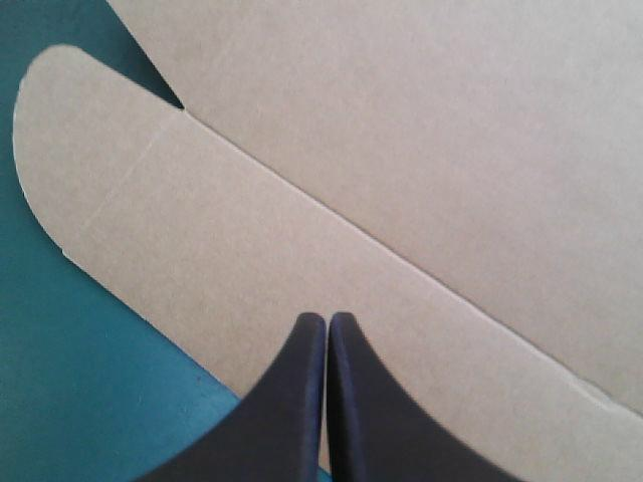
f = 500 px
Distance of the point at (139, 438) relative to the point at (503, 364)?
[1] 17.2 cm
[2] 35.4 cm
[1] 17.2 cm
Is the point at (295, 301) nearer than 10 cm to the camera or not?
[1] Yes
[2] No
[2] No
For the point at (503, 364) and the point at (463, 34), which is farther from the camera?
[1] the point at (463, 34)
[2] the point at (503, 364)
[1] the point at (463, 34)
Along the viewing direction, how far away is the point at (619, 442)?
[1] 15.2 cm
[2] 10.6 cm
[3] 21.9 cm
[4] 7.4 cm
[3] 21.9 cm
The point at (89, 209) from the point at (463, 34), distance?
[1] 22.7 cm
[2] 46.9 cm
[1] 22.7 cm
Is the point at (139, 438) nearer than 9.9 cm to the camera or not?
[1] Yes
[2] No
[2] No
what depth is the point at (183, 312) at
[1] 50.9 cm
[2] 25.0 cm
[2] 25.0 cm
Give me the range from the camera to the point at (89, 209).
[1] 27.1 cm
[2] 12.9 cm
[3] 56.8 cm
[1] 27.1 cm
